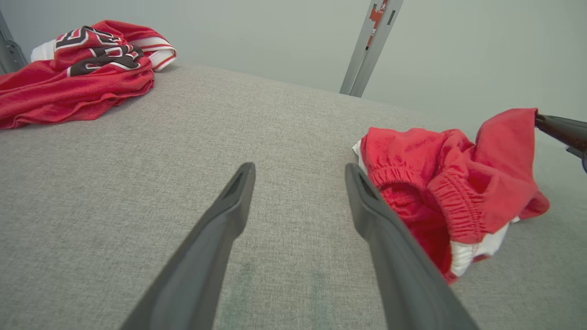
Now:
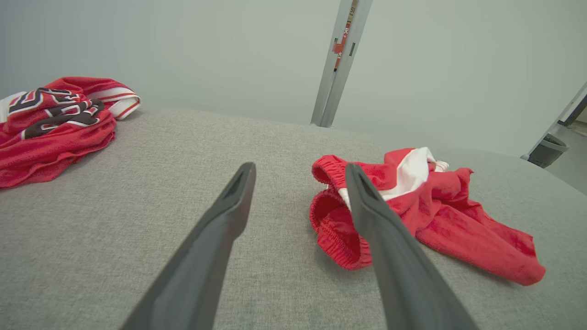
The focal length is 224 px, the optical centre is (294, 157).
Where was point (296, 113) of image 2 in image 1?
[324, 85]
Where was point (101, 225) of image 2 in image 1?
[145, 162]
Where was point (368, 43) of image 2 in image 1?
[409, 11]
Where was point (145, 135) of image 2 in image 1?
[182, 87]
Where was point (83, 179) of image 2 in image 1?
[125, 120]
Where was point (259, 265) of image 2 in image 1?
[298, 212]
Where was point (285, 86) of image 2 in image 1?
[315, 55]
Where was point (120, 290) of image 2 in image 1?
[166, 221]
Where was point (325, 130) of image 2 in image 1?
[358, 99]
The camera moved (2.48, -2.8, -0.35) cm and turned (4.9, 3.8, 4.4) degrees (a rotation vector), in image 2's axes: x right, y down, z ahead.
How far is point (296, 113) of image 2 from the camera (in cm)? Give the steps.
Same point in image 1: (324, 85)
Lens distortion: small
Without the rotation = (324, 85) rotated by (-4.9, -3.8, -4.4) degrees = (304, 105)
Parallax in x = 304 − 296 = 8 px, too small to triangulate
Depth by eye ≈ 72.2 cm
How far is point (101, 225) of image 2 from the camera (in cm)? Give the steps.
Same point in image 1: (145, 162)
Lens distortion: too large to triangulate
Depth by eye ≈ 18.6 cm
